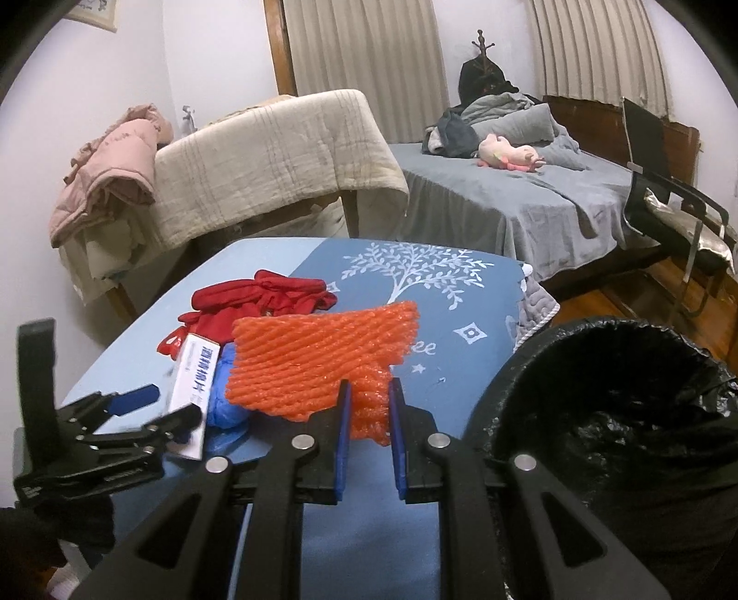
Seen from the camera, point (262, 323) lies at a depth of 0.146 m.
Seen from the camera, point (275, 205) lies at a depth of 0.654 m.
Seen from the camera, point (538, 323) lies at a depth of 0.380 m.
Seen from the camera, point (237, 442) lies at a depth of 0.206 m.
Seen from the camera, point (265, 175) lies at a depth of 0.606 m.
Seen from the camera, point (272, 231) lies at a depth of 2.007 m.
